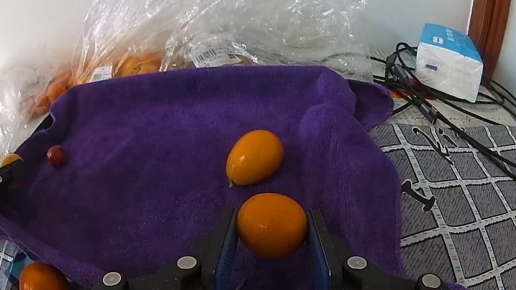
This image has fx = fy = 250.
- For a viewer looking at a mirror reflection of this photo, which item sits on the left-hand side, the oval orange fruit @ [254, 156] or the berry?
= the oval orange fruit
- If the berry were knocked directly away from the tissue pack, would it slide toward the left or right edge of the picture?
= left
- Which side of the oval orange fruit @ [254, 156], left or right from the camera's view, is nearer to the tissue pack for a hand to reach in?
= right
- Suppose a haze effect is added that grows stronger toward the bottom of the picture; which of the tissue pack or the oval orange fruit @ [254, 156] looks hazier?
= the oval orange fruit
